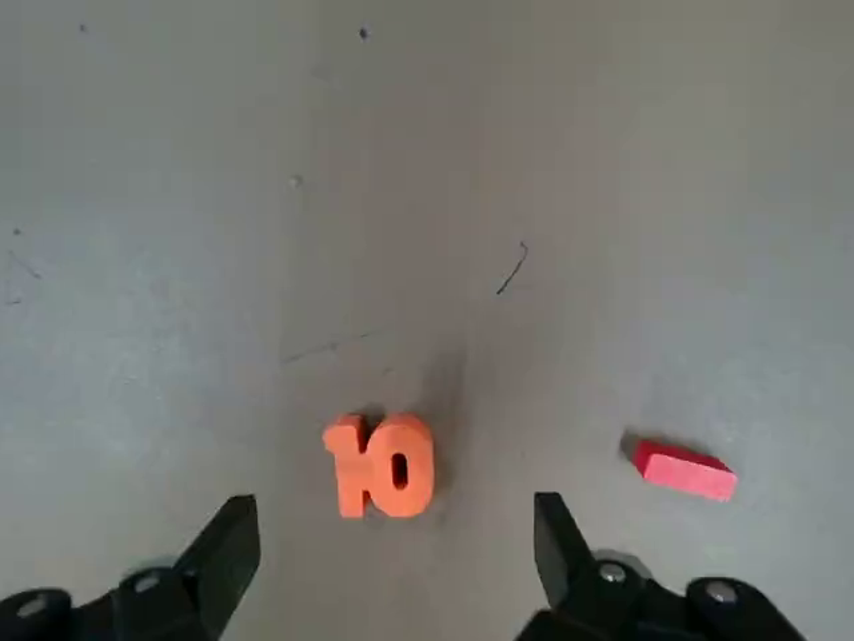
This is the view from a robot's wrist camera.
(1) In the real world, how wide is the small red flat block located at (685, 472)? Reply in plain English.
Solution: The real width of the small red flat block located at (685, 472) is roughly 1.6 cm.
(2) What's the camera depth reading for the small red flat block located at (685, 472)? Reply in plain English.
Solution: The small red flat block located at (685, 472) sits 18.3 cm from the camera.
